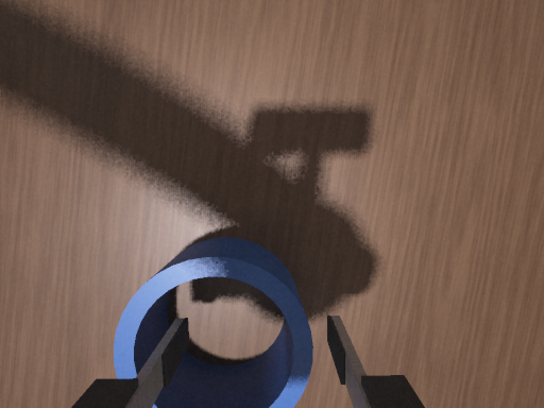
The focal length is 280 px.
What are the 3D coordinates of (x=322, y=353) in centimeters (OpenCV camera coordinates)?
(3.3, 9.9, 18.8)

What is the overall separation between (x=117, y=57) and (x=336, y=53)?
13.2 centimetres

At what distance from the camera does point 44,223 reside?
0.574 feet

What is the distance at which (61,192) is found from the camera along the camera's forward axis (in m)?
0.174

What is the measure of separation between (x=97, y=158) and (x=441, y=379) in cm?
26.7

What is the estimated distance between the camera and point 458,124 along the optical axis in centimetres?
18.1

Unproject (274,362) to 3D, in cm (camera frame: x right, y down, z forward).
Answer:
(0.2, 9.3, 16.6)

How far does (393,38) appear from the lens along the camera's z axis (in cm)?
17.5

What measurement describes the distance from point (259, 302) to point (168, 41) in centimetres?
17.0

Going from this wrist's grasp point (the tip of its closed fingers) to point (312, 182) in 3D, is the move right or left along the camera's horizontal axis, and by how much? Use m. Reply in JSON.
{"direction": "right", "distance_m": 0.033}

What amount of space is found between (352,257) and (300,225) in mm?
40

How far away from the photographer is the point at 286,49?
173mm

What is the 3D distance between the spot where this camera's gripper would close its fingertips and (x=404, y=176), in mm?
128

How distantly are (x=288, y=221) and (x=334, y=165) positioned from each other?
46mm

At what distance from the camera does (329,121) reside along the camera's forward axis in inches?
6.98

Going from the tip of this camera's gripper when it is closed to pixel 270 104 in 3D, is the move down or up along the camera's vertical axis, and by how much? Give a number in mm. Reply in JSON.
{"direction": "up", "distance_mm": 125}

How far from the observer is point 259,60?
17.3cm

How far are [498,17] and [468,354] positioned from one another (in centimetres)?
21.9

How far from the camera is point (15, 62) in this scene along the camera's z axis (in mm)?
167

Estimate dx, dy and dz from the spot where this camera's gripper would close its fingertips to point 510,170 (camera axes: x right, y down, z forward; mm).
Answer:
(162, -85, 41)

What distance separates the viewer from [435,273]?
18.8 cm

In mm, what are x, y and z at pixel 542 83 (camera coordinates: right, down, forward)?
(172, -77, 181)
